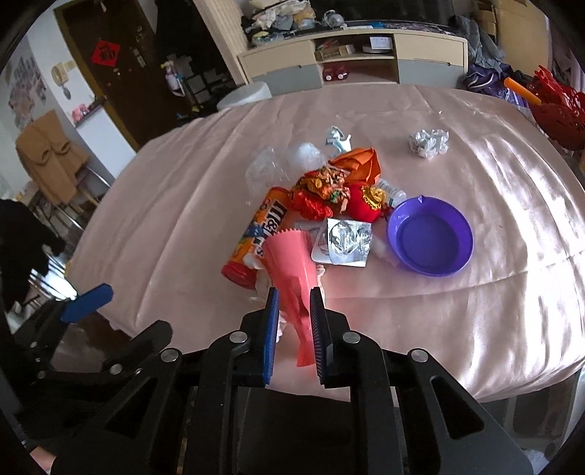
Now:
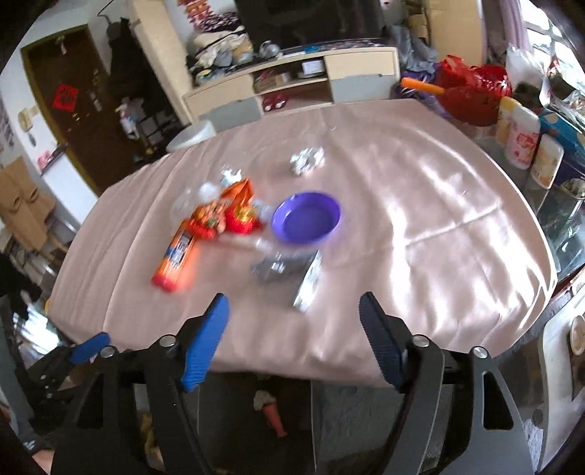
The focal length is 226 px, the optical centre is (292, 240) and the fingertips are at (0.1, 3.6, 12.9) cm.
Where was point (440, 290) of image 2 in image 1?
[555, 325]
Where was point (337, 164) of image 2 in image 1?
[460, 155]
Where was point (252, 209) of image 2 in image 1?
[382, 190]
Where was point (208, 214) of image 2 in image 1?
[329, 184]
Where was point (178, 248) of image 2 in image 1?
[266, 226]
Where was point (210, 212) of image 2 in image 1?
[331, 182]
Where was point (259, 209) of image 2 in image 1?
[389, 193]
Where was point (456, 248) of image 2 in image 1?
[566, 282]
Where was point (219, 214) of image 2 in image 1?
[340, 187]
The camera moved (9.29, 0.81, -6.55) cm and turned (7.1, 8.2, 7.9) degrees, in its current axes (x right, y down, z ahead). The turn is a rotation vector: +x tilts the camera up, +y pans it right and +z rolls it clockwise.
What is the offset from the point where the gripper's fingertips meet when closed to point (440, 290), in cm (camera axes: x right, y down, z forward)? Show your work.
Match in image 1: (555, 325)
Lens distortion: too large to triangulate
Depth ≈ 16.3 cm
Right of the camera ≈ 13.0 cm
Down from the camera ≈ 4.4 cm
From the fingertips = (right, down, depth) - fingertips = (13.0, 4.4, 16.3) - (0.1, 3.6, 12.9) = (12.9, 0.8, 3.4) cm
Would the fingertips close on that exact spot? no
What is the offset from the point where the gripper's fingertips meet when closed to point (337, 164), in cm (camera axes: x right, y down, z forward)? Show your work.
Match in image 1: (460, 155)
Lens distortion: too large to triangulate
Depth ≈ 30.8 cm
Right of the camera ≈ 6.6 cm
Down from the camera ≈ -10.9 cm
From the fingertips = (right, down, depth) - fingertips = (6.6, -10.9, 30.8) - (0.1, 3.6, 12.9) = (6.5, -14.5, 17.9) cm
Would the fingertips close on that exact spot? no
